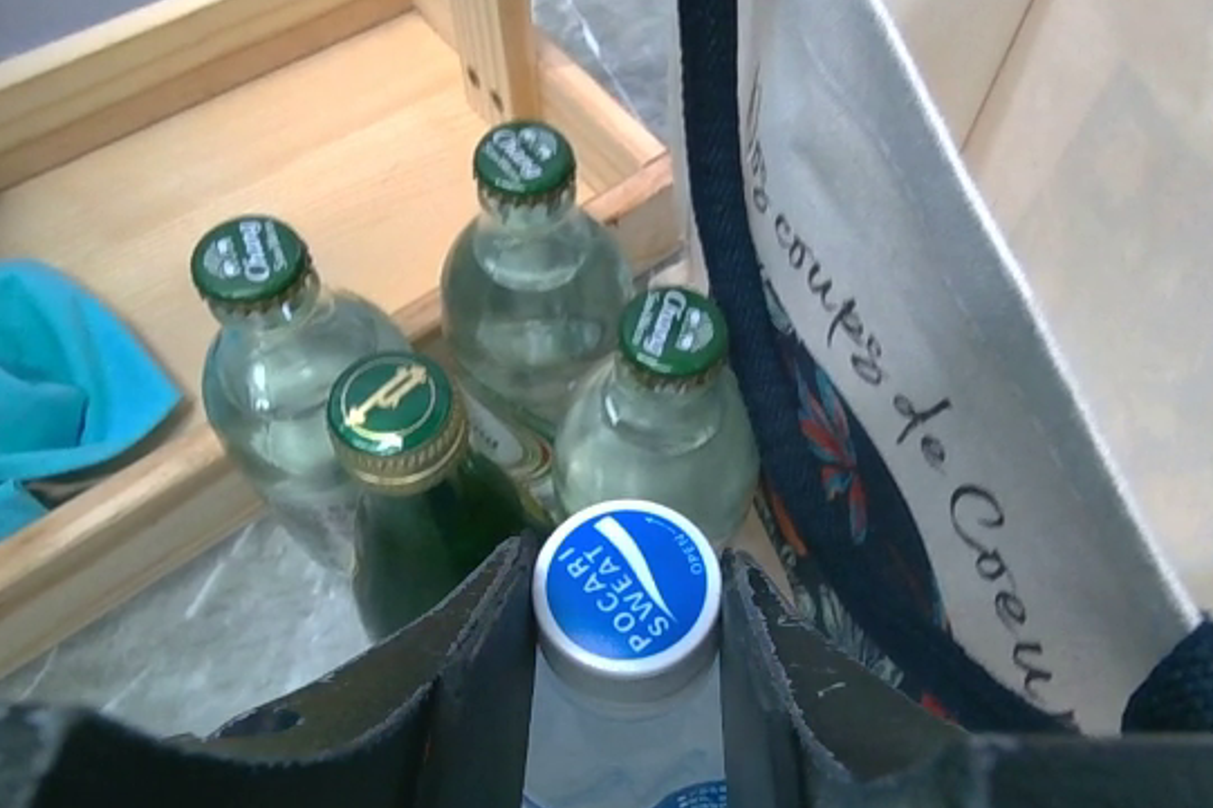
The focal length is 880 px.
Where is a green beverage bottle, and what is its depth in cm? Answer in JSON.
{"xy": [292, 333], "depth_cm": 22.6}
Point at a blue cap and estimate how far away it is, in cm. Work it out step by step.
Location: (624, 577)
Endpoints: (627, 501), (627, 699)
Size in pixels = 699 - 501 = 198 px
Physical size ≈ 3.0 cm
Depth = focal length * physical size / size in pixels = 880 * 3.0 / 198 = 13.3 cm
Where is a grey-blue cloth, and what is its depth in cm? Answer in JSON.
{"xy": [61, 389], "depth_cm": 34.4}
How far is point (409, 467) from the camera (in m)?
0.179
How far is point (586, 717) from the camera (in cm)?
14.0
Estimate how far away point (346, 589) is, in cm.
34.9
